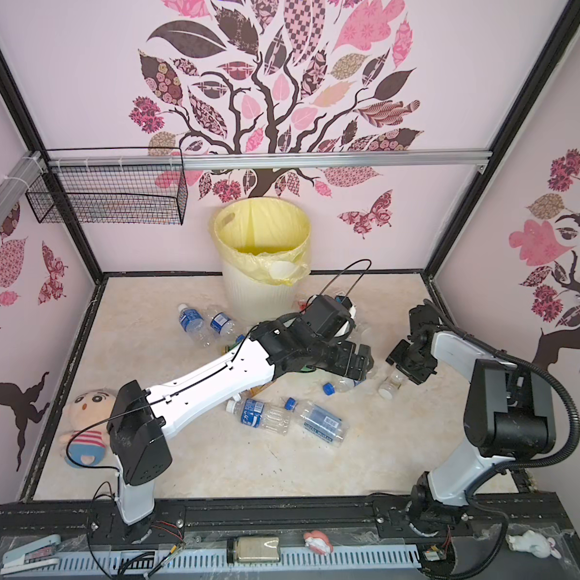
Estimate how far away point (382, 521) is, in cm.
75.0
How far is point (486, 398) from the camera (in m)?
0.493
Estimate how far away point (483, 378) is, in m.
0.503
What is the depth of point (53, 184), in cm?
95.6
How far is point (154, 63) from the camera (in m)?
0.776
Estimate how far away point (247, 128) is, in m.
0.896
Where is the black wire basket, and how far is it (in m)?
(81, 185), 0.960 m
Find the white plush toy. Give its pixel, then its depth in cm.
(531, 543), 70.3 cm
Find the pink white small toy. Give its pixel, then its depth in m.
(317, 542), 0.684 m
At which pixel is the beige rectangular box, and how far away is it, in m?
(247, 547), 0.690 m
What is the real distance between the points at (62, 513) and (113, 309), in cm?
57.5
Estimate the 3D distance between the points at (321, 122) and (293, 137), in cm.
7.8
